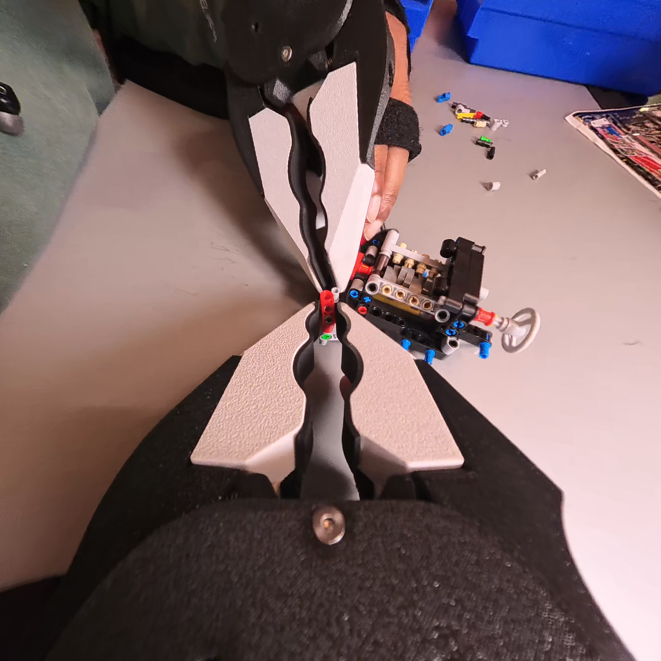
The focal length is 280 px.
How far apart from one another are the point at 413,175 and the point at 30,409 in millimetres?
320

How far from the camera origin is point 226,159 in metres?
0.244

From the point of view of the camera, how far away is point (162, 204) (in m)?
0.213

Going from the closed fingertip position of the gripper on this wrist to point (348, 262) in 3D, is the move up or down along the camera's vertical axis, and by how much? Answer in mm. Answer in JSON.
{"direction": "up", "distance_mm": 23}

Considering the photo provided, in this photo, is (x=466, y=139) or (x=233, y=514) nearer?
(x=233, y=514)

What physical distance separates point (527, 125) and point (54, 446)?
1.654ft

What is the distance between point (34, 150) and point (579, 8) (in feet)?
1.826

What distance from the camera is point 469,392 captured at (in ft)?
0.561

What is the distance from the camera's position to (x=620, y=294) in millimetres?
219

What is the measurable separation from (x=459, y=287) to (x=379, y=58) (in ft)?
0.347

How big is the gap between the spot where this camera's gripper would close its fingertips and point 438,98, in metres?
0.331

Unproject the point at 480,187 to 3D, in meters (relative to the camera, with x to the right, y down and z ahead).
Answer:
(0.142, -0.135, 0.262)

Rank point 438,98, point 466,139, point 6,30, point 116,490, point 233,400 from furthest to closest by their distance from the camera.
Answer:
1. point 438,98
2. point 466,139
3. point 6,30
4. point 233,400
5. point 116,490

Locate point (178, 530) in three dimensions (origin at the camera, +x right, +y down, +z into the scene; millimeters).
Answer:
(-27, 35, 49)

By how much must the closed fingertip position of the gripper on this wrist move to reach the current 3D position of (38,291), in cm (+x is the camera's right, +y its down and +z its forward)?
(-18.0, -0.9, 1.9)

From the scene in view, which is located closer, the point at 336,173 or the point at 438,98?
the point at 336,173

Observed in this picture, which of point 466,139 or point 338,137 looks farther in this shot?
point 466,139

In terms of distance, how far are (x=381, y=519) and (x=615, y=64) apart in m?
0.607

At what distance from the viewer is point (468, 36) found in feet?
1.250

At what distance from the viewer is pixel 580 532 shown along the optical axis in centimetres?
14.3

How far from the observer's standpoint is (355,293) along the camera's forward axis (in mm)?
159

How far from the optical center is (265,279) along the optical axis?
19.3 cm

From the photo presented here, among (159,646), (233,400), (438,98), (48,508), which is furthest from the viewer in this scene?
(438,98)

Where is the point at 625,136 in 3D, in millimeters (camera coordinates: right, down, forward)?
(353, -232, 333)

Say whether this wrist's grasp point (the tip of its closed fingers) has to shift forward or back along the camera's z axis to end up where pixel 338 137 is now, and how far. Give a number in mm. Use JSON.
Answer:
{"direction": "back", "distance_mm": 21}

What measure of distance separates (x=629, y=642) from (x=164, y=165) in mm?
405

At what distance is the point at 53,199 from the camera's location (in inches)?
7.37
